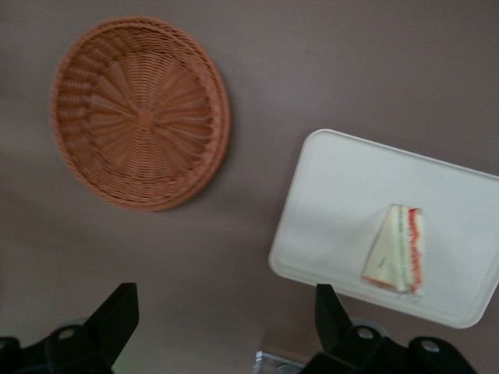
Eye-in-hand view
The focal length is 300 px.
The tray at 342,195 is how far from the camera?
A) 20.0 inches
B) 5.7 inches
C) 3.0 inches
D) 10.6 inches
=> A
In the real world, how wide is the basket at 140,114?
A) 11.5 inches
B) 18.8 inches
C) 4.3 inches
D) 7.0 inches
=> A
how far apart the tray at 342,195 and the basket at 140,114
A) 30.1 inches
B) 14.5 inches
=> B
